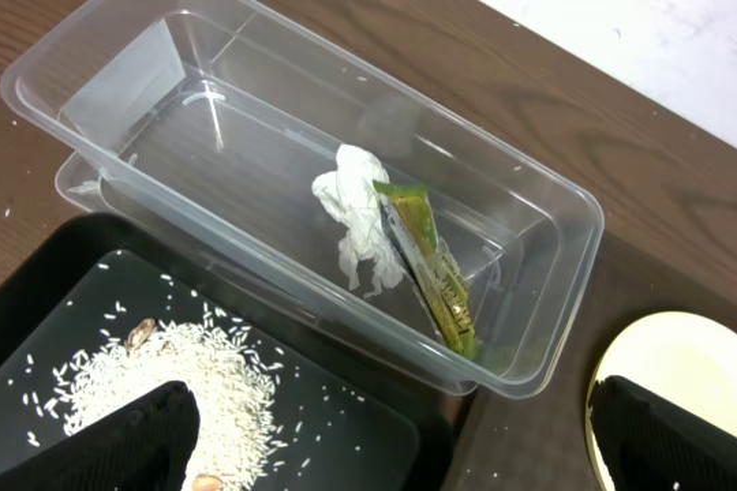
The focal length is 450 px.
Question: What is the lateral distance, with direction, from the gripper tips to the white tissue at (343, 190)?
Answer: Left: 3.3 cm.

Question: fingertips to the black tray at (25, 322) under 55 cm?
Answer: Yes.

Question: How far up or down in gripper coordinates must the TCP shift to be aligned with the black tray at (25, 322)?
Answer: Down: 9.0 cm.

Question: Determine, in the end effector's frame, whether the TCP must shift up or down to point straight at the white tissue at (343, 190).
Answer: Down.

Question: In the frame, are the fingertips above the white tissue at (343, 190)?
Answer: No.

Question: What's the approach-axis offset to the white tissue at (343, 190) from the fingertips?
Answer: 22.6 cm.

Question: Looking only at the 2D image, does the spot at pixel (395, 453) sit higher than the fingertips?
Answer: No.

